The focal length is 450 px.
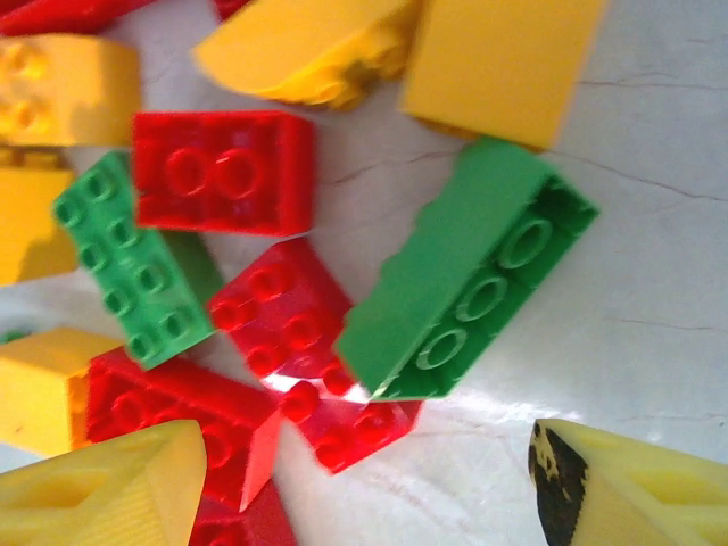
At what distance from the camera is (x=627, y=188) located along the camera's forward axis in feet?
0.365

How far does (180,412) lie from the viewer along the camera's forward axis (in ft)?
0.468

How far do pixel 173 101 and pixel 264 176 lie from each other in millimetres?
54

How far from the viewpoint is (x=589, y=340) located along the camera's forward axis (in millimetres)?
121

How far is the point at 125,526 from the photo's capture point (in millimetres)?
65

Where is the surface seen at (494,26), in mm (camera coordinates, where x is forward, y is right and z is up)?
(86, 26, 48)

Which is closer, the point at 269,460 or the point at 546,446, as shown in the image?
the point at 546,446

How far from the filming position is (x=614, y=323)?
4.65 inches

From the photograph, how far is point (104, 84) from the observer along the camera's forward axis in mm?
139

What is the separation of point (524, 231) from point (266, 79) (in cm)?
6.8

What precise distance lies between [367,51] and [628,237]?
7.9 centimetres

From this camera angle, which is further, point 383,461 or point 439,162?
point 383,461

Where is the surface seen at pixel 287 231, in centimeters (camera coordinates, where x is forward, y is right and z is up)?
(11.9, -1.9, 1.1)

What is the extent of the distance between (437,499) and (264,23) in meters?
0.144

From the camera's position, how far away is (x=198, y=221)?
0.418 feet

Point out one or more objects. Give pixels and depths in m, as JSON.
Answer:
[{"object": "green brick", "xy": [466, 284], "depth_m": 0.099}]

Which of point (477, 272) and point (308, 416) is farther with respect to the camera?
point (308, 416)

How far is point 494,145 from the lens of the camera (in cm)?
9.1
